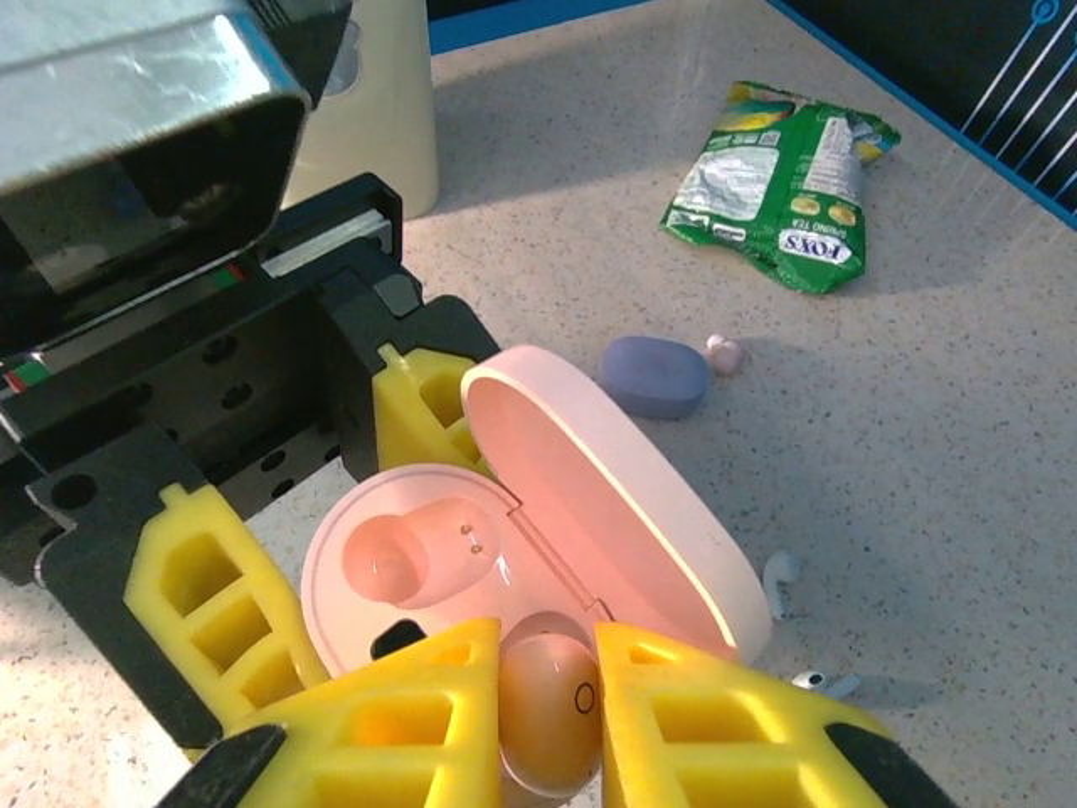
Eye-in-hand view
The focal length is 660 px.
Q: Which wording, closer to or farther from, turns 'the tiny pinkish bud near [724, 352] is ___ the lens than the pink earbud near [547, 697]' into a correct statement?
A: Farther from
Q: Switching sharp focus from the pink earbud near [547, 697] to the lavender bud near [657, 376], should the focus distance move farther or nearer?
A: Farther
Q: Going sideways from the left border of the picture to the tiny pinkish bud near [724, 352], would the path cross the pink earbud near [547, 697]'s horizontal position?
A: Yes
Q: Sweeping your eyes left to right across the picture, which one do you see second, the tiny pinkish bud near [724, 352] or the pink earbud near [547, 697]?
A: The tiny pinkish bud
